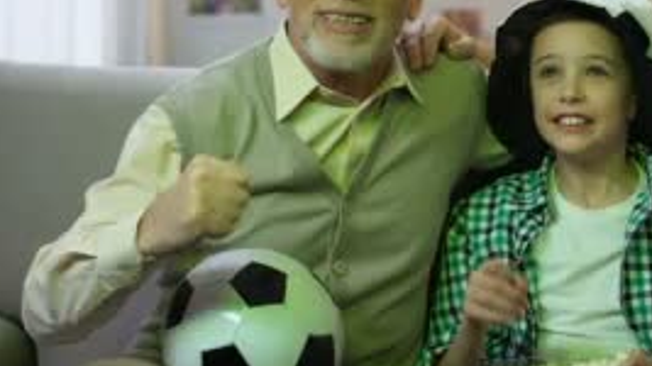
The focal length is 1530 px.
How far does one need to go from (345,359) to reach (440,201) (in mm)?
239

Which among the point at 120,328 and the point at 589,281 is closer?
the point at 589,281

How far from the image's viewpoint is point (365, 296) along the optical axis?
194 centimetres

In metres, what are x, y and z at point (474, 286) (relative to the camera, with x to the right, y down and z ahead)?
(0.17, 0.12, 1.70)

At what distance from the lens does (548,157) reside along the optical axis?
6.52 ft

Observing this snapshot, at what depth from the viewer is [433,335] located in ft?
6.36

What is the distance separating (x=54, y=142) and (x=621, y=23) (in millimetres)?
913

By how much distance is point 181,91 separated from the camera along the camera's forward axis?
205cm

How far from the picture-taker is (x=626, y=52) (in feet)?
6.16

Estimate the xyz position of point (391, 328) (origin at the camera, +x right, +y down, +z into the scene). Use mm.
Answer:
(83, 182, 1926)

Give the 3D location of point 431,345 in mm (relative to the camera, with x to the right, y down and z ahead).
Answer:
(133, 205, 1932)

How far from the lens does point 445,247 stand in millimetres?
1989

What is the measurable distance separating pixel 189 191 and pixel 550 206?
473 millimetres

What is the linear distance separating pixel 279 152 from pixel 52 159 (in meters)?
0.49

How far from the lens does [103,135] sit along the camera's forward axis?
2330 millimetres

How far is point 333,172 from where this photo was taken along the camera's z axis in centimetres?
202

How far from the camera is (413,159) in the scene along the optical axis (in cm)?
199

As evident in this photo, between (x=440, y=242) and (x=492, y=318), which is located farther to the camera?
(x=440, y=242)

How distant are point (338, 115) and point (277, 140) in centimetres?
9

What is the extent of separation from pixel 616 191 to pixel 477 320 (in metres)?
0.28
